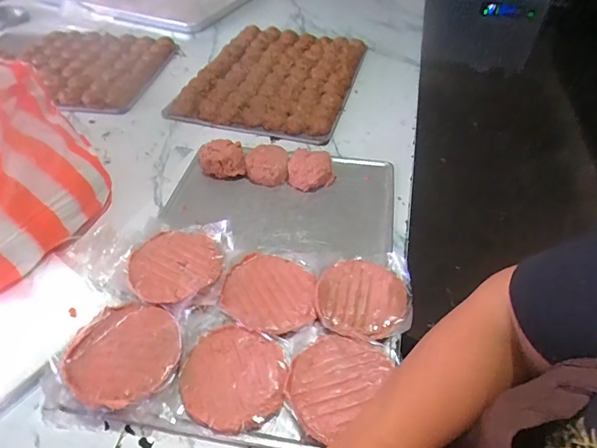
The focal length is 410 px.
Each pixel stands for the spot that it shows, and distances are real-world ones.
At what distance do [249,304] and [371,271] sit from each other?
156mm

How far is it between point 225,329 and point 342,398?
0.14 meters

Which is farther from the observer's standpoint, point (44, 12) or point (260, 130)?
point (44, 12)

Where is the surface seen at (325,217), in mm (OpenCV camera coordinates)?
(39, -10, 598)

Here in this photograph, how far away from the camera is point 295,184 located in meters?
0.64

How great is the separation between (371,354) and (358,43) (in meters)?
0.74

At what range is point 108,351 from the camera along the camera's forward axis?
0.42m

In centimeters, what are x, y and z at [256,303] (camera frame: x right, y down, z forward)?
(-4.9, 9.3, 48.2)

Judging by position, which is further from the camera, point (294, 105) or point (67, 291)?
point (294, 105)

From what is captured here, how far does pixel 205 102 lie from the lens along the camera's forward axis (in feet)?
2.64

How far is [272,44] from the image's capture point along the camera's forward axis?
3.359ft

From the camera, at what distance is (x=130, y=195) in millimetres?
636

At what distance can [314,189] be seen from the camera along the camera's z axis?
0.62 meters

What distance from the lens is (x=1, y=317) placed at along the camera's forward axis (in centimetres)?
45.3

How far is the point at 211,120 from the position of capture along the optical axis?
2.539ft

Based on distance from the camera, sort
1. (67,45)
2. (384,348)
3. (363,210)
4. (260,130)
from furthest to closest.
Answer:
(67,45), (260,130), (363,210), (384,348)

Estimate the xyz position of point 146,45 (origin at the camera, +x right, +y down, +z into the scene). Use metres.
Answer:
(-0.354, -0.416, 0.964)

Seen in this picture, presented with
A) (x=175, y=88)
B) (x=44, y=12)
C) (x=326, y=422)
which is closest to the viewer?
(x=326, y=422)

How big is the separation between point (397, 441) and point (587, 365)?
0.496 feet

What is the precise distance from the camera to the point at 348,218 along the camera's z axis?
1.954 ft

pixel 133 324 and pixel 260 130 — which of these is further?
pixel 260 130

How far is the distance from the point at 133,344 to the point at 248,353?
12.0 centimetres

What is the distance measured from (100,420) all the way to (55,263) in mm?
201
